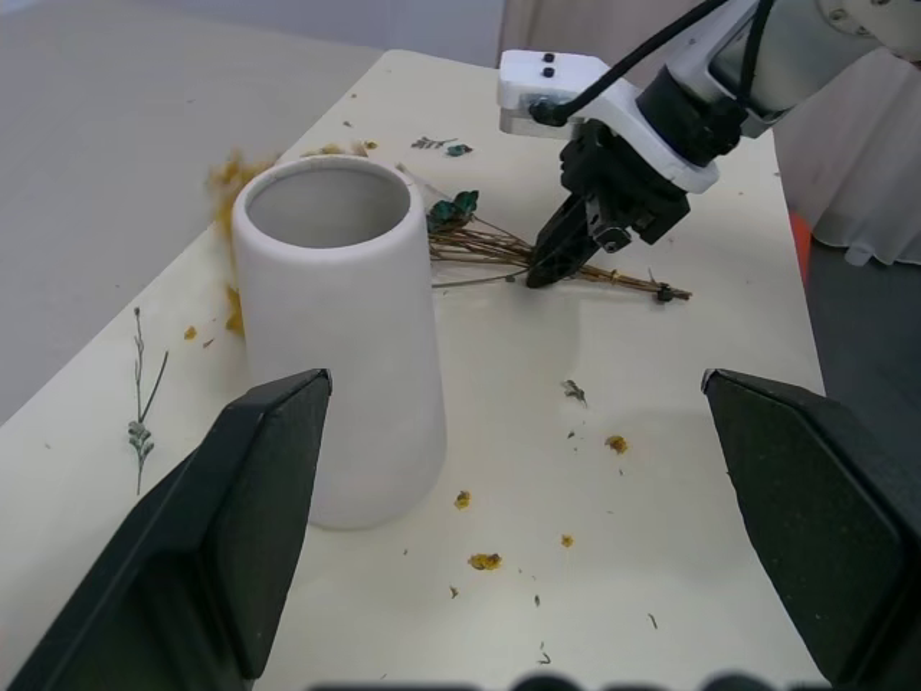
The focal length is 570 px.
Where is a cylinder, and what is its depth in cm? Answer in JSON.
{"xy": [369, 331], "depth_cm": 17.2}
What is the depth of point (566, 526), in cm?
24.7
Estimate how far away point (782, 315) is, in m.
0.352
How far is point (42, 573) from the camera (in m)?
0.218
